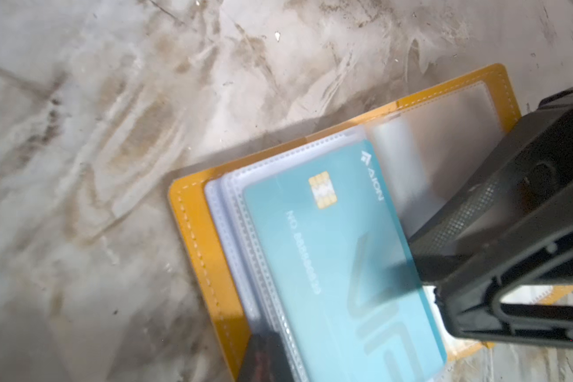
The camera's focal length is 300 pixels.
### What is the fingertip distance to the teal credit card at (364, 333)?
[a] 7 cm
[b] 4 cm
[b]

